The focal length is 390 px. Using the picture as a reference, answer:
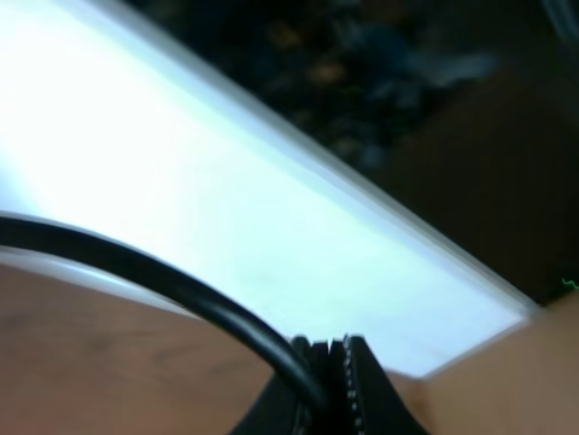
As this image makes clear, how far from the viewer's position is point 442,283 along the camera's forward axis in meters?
0.78

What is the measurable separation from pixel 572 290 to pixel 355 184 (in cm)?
67.2

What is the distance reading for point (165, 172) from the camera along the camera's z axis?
1.698 ft

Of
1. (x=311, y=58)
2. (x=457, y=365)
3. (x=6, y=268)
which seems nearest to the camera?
(x=6, y=268)

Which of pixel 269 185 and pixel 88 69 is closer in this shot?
pixel 88 69

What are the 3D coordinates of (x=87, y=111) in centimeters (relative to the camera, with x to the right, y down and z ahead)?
(-22.1, -11.7, 45.4)

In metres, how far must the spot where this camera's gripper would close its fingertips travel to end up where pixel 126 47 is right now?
0.42

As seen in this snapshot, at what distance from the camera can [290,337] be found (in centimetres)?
83.1

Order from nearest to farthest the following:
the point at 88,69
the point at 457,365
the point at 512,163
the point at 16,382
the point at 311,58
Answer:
the point at 88,69 → the point at 16,382 → the point at 457,365 → the point at 512,163 → the point at 311,58

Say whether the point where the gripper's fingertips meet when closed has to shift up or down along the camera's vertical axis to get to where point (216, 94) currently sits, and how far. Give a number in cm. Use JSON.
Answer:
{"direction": "up", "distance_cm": 17.9}

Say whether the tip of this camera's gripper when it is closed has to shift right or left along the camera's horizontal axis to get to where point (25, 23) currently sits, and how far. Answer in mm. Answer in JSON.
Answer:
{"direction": "left", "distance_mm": 253}

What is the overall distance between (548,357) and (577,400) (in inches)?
4.05

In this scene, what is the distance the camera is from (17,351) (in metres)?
0.52

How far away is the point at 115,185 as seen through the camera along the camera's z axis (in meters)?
0.53

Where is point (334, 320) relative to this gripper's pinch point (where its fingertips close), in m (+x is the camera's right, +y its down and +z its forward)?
(0.087, 0.180, 0.715)

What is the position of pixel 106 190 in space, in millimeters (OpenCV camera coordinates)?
(-233, -35, 528)

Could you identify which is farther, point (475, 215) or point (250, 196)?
point (475, 215)

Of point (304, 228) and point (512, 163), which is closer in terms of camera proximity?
point (304, 228)

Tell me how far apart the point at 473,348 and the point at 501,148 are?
644 millimetres

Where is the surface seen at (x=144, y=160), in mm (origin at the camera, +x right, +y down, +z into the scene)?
(-178, -71, 503)

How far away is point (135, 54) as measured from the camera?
16.49 inches

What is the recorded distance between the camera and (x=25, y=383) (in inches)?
19.88

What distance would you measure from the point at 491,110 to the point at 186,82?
121.1 cm

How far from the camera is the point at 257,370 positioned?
749 mm

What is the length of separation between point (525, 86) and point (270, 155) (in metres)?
1.15

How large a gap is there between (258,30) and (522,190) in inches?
45.38

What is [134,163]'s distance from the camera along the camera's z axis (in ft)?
1.66
